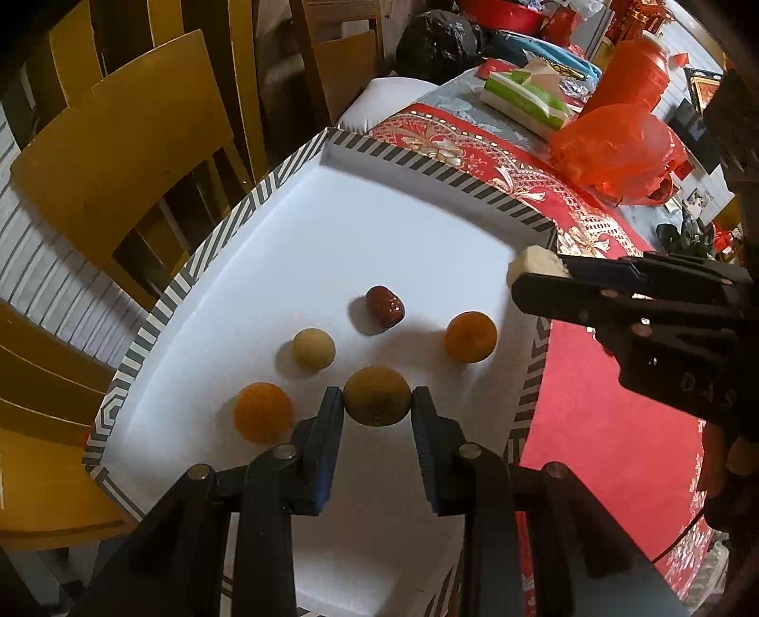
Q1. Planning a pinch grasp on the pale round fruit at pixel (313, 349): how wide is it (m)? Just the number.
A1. 0.025

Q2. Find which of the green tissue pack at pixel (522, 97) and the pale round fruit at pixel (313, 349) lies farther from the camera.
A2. green tissue pack

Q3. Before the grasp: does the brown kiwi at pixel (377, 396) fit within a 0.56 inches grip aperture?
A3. No

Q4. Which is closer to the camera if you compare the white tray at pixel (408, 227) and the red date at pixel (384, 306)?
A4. red date

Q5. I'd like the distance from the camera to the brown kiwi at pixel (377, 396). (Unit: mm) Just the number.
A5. 110

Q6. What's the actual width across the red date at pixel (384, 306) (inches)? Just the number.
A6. 1.1

